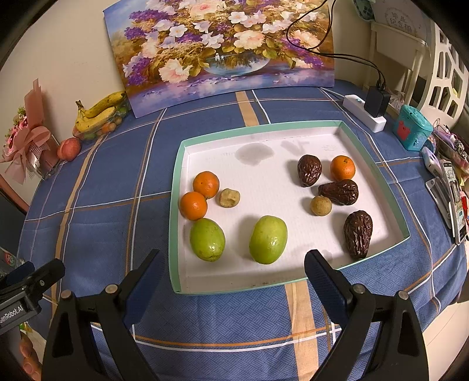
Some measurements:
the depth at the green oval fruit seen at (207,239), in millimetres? approx. 182 millimetres
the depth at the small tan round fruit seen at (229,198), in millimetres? approx. 219 millimetres
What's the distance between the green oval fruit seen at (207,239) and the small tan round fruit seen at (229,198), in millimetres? approx. 61 millimetres
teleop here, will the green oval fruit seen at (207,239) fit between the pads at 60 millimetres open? yep
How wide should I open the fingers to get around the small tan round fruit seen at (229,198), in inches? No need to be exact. approx. 1 inch
